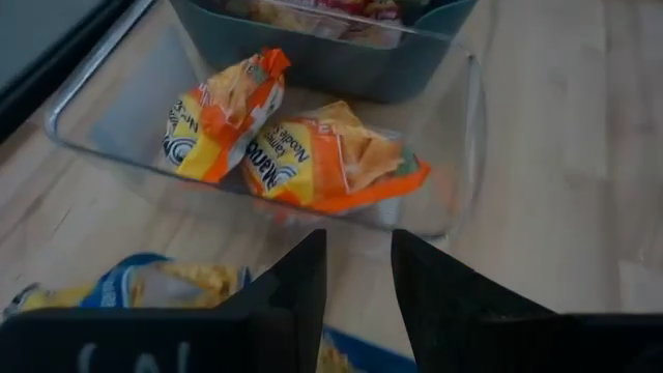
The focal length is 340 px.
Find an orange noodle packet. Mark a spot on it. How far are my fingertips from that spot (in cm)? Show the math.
Where the fingertips would meet: at (365, 248), depth ≈ 11.0 cm
Orange noodle packet: at (323, 165), depth ≈ 20.9 cm
Ahead = object depth - fingertip depth = 20.9 - 11.0 = 9.9 cm
Right of the fingertips ≈ -1.6 cm
Down from the fingertips ≈ -3.4 cm
Total distance = √(ahead² + right² + down²) = √(9.9² + (-1.6)² + (-3.4)²) = 10.6 cm
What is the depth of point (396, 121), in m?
0.328
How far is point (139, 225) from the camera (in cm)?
25.0
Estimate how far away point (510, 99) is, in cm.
35.9
